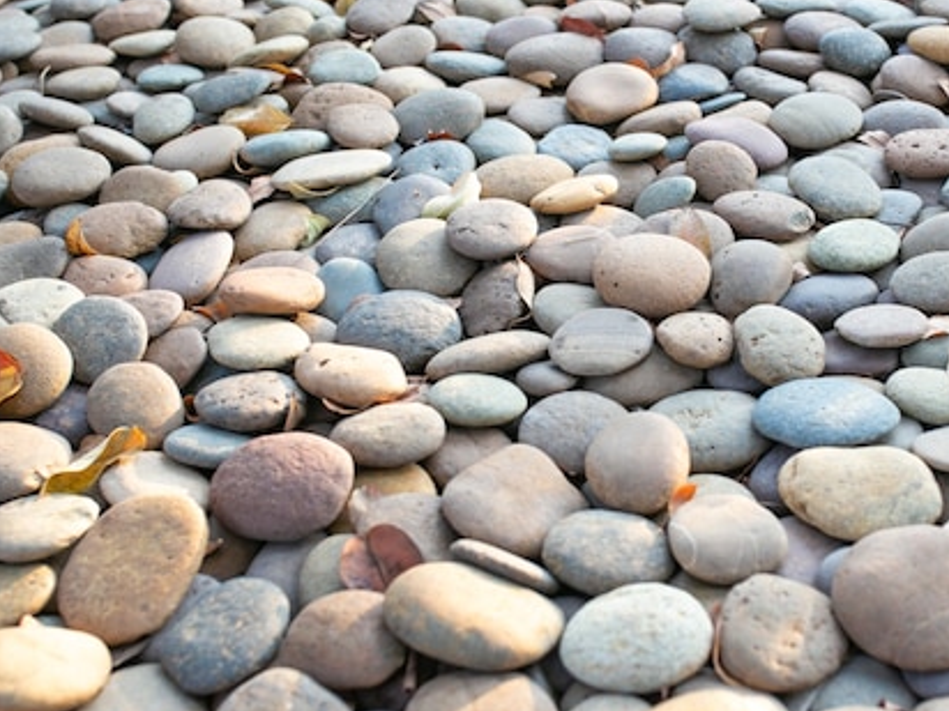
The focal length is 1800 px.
- Could you estimate how far the pebble at (915, 597) is from the camera?
- about 25 in
- How far apart, point to point, are the pebble at (915, 597) and the flat oval stone at (471, 617)?
- about 6 in
- Give me a length estimate for the brown leaf fragment at (95, 463).
- about 2 in
- Give me the depth of the flat oval stone at (471, 617).
- about 25 in
